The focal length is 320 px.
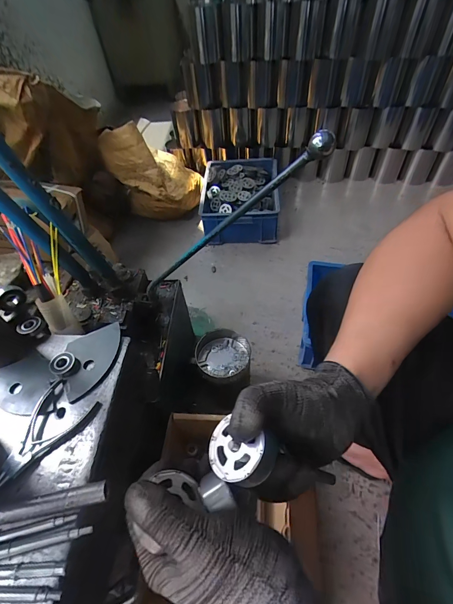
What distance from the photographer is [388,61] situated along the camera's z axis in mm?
1249

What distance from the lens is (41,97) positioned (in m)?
0.846

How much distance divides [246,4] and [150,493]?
141.2cm

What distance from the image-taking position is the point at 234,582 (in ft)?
0.644

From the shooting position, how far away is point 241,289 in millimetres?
1119

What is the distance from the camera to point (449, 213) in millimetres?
338

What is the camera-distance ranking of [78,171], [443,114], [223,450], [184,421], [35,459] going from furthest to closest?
[443,114] > [78,171] > [184,421] > [35,459] > [223,450]

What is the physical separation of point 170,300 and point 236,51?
105.3cm

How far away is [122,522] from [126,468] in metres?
0.103

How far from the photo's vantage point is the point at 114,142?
3.484 feet

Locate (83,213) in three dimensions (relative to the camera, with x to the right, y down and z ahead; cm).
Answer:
(-47.6, -29.5, 105.1)

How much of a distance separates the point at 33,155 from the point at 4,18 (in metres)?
0.787

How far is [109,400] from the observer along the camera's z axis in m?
0.419

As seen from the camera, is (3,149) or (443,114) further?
(443,114)

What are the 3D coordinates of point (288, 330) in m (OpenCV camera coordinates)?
(0.198, 0.091, 1.007)

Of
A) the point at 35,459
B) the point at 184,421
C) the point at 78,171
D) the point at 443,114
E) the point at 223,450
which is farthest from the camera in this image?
the point at 443,114

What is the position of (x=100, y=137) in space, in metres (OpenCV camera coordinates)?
(-0.429, -0.559, 1.073)

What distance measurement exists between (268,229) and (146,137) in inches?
61.95

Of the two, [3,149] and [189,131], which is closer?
[3,149]

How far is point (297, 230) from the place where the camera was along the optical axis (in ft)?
4.379

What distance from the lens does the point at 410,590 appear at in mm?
333

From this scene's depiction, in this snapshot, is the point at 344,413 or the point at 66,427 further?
the point at 66,427

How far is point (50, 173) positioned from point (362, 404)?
117.0 centimetres
